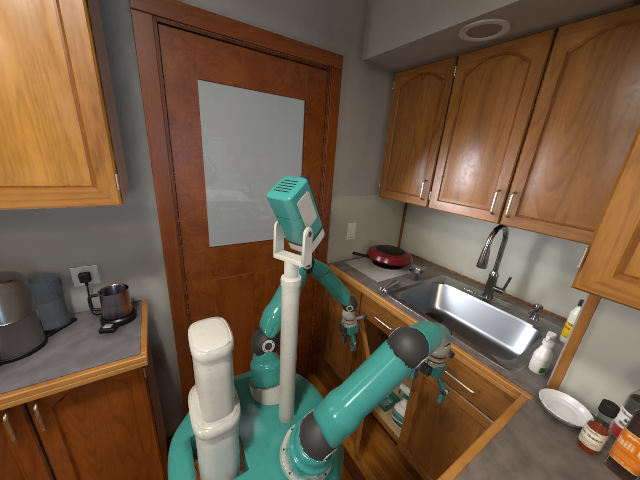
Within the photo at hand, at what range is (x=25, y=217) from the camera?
35.43 inches

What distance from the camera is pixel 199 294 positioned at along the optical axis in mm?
1318

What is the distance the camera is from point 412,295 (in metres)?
1.469

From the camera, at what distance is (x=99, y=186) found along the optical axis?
0.720 meters

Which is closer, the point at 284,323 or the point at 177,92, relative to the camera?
the point at 284,323

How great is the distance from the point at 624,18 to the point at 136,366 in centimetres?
193.4

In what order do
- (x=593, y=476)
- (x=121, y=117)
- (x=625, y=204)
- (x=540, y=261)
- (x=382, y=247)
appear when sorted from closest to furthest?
(x=625, y=204) → (x=593, y=476) → (x=121, y=117) → (x=540, y=261) → (x=382, y=247)

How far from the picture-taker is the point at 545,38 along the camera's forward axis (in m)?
0.959

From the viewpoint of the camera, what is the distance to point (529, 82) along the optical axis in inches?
39.87

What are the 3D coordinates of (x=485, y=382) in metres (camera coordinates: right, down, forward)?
(0.614, 0.529, 0.947)

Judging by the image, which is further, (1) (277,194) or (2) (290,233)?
(2) (290,233)

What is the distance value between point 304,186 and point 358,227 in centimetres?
120.5

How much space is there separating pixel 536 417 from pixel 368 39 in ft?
5.686

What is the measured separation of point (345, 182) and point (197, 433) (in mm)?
1363

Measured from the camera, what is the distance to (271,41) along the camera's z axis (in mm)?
1129

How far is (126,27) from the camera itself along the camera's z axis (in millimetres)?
892

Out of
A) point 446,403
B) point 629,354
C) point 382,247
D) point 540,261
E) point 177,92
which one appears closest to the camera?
point 629,354

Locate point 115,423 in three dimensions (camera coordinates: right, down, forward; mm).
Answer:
(-756, 679, 944)

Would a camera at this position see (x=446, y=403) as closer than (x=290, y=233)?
No

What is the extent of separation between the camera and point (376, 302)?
1.365 m

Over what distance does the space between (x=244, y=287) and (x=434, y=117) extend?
4.568 ft

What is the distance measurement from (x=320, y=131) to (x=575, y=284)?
1232 mm

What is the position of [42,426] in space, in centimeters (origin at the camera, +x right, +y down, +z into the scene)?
(-86.0, 57.8, 79.1)
